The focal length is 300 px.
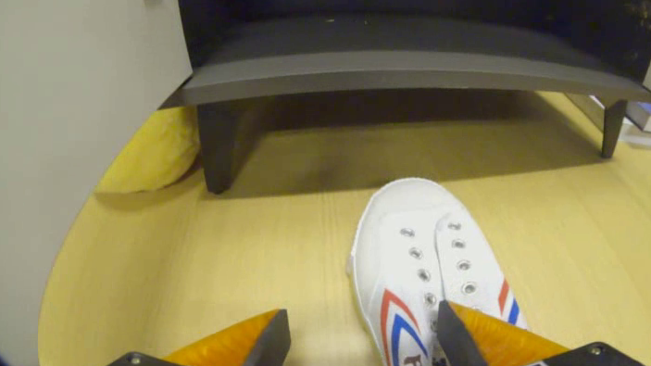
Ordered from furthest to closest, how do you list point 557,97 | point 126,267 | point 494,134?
point 557,97, point 494,134, point 126,267

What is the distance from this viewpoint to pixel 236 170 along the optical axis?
0.961 ft

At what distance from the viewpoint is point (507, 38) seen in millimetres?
245

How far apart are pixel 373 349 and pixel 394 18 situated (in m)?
0.383

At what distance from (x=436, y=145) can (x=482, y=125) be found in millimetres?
80

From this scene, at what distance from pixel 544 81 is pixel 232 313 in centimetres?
29.3

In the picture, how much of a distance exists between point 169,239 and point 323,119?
0.747ft

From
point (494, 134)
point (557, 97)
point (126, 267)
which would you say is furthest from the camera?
point (557, 97)

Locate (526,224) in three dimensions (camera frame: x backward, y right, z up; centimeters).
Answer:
(-20.6, 16.7, -4.3)

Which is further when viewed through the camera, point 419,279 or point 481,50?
point 481,50

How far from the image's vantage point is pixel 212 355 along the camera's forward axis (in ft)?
0.318

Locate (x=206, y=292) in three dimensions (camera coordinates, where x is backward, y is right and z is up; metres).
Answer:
(-0.196, -0.091, -0.093)

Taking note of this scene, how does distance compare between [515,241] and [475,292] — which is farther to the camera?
[515,241]

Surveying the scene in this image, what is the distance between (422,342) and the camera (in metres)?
0.124

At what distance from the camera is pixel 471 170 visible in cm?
26.0

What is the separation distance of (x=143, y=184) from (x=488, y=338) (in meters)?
0.302

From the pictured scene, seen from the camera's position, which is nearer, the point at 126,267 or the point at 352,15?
the point at 126,267

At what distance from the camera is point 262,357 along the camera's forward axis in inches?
4.08

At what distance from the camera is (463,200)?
9.26 inches

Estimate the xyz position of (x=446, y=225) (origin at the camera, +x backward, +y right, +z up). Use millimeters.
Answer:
(-171, 74, -31)

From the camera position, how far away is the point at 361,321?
17.3cm

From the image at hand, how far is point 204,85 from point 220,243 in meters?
0.139

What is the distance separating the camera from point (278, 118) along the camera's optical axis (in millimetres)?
356
